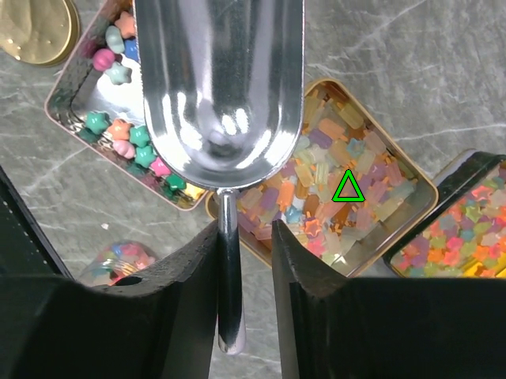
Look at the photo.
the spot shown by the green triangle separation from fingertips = 9.1 inches.
